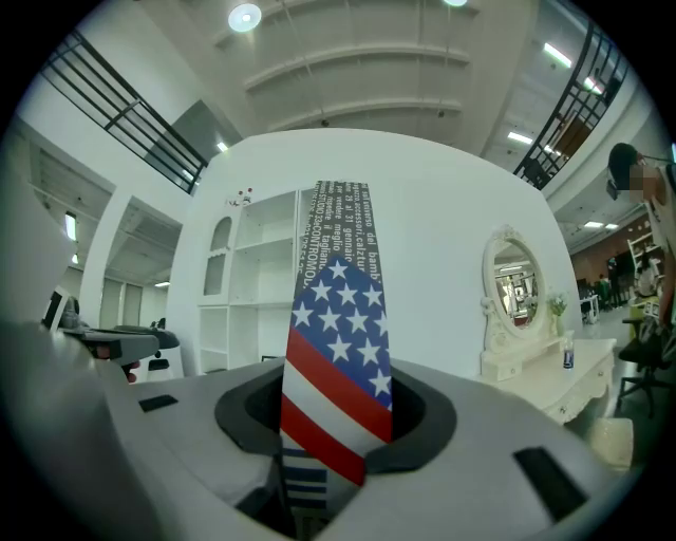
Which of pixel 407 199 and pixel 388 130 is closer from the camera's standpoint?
pixel 407 199

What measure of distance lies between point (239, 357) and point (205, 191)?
6.995 ft

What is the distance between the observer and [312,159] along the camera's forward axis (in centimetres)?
132.3

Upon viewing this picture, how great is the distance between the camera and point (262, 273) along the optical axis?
1.063 m

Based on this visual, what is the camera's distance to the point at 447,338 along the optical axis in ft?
2.441

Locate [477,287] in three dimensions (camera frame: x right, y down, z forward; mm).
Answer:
(841, 89, 780)

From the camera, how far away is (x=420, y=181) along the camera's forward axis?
1037 millimetres

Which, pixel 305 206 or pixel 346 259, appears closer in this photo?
pixel 346 259

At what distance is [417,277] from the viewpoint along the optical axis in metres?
0.868

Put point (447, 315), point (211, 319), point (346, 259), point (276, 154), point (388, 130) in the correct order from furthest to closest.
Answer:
point (388, 130) > point (276, 154) > point (211, 319) > point (447, 315) > point (346, 259)

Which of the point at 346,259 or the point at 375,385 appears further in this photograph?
the point at 346,259

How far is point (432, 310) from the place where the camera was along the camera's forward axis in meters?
0.803

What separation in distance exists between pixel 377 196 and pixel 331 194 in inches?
42.92

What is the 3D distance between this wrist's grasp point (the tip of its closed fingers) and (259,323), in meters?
1.045

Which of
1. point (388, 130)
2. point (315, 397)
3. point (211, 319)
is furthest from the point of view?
point (388, 130)

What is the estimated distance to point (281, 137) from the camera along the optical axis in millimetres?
1615

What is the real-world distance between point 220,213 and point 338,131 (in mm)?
1465

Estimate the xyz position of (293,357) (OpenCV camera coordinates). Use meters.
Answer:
(-0.022, 0.042, 0.074)

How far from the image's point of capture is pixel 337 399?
0.064m

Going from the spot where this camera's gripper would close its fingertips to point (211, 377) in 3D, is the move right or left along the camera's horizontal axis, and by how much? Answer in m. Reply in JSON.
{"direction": "left", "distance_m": 0.053}

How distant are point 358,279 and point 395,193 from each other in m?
1.175

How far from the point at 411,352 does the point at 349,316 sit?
88.0 centimetres

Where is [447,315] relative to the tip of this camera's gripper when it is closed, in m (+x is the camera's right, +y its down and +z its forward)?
(0.620, 0.182, 0.671)

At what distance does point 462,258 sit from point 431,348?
0.566 m

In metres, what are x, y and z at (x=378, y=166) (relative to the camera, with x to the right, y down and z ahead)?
(0.339, -0.861, 1.144)

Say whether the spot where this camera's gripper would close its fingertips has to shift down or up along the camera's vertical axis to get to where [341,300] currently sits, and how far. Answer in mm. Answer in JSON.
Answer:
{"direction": "up", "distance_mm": 38}

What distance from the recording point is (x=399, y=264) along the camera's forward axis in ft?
2.977
